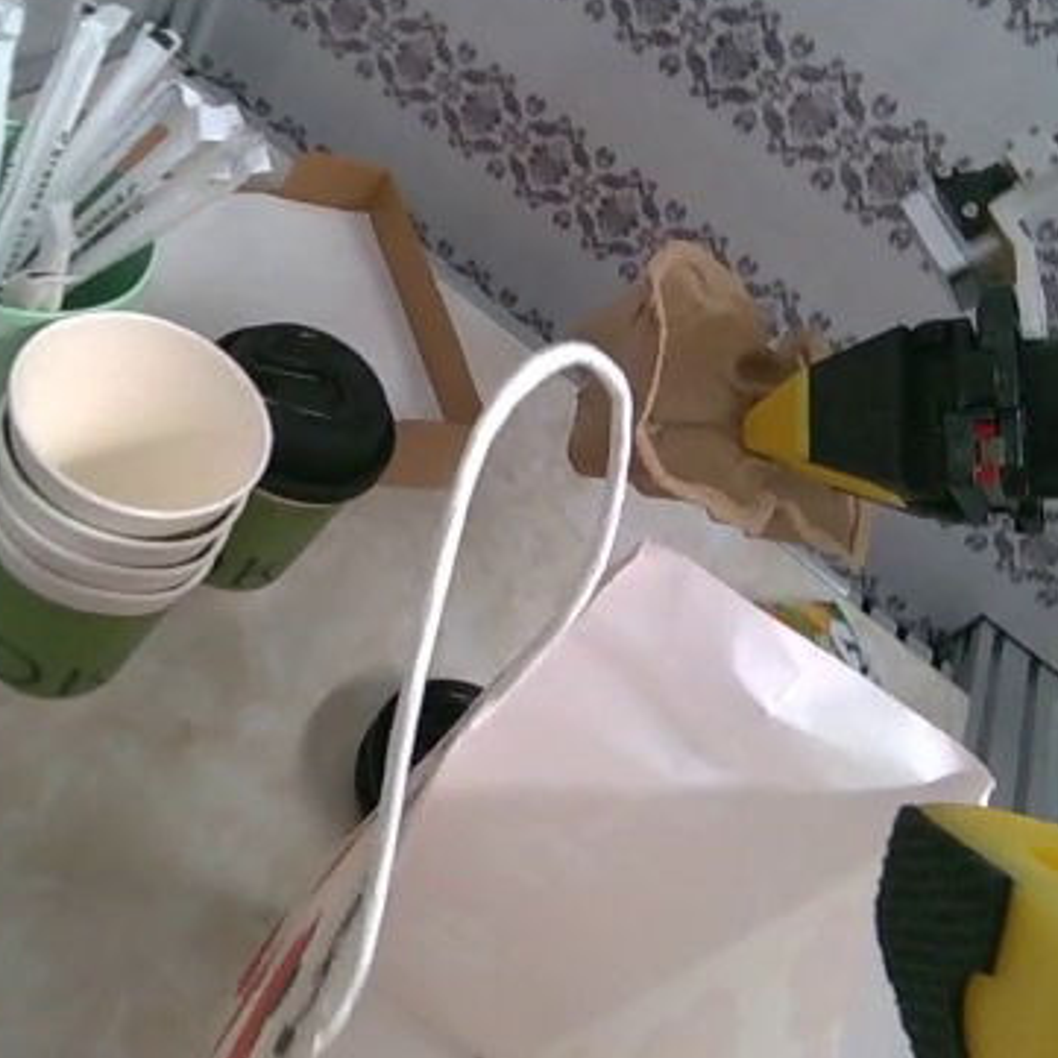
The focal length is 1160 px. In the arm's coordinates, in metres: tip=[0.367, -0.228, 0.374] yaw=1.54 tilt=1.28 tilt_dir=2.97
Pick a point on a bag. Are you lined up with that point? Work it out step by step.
Bag: at (611, 930)
Going straight down, the gripper lands: below the image
Error right in the image ≈ 0.183 m
Error up in the image ≈ 0.115 m
Image right, in the arm's axes = (cos(yaw), sin(yaw)) = (cos(1.54), sin(1.54)) = (0.031, 1.000)
Image up, in the arm's axes = (-sin(yaw), cos(yaw)) = (-1.000, 0.031)
Move = error right × image right + error up × image up = 0.183 × (0.031, 1.000) + 0.115 × (-1.000, 0.031) = (-0.109, 0.187) m
Goal = tip + move = (0.367, -0.228) + (-0.109, 0.187) = (0.258, -0.041) m
Length of the move = √((-0.109)² + 0.187²) = 0.216 m
Lined up (within 0.02 m)? 0.216 ≥ 0.02, so no
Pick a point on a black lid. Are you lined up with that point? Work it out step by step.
Black lid: at (338, 438)
Going straight down, the gripper lands: below the image
Error right in the image ≈ 0.072 m
Error up in the image ≈ 0.288 m
Image right, in the arm's axes = (cos(yaw), sin(yaw)) = (cos(1.54), sin(1.54)) = (0.031, 1.000)
Image up, in the arm's axes = (-sin(yaw), cos(yaw)) = (-1.000, 0.031)
Move = error right × image right + error up × image up = 0.072 × (0.031, 1.000) + 0.288 × (-1.000, 0.031) = (-0.286, 0.081) m
Goal = tip + move = (0.367, -0.228) + (-0.286, 0.081) = (0.081, -0.147) m
Length of the move = √((-0.286)² + 0.081²) = 0.297 m
Lined up (within 0.02 m)? 0.297 ≥ 0.02, so no
